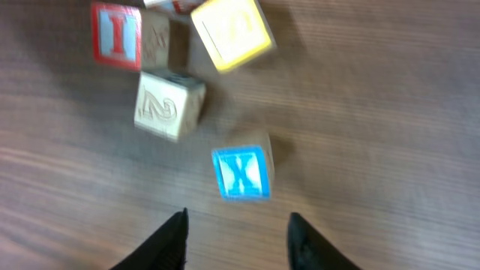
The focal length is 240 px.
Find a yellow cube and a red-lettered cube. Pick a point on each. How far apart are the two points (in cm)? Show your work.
Yellow cube: pixel (229, 19), depth ≈ 11.2 cm
Red-lettered cube: pixel (130, 30), depth ≈ 12.5 cm
Offset across the image ≈ 5.1 cm
Depth offset = 12.5 - 11.2 = 1.3 cm
Distance = √(offset across the image² + depth offset²) = √(5.1² + 1.3²) = 5.3 cm
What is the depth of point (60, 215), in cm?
22.9
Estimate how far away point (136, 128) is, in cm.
17.9
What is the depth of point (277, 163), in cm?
16.3
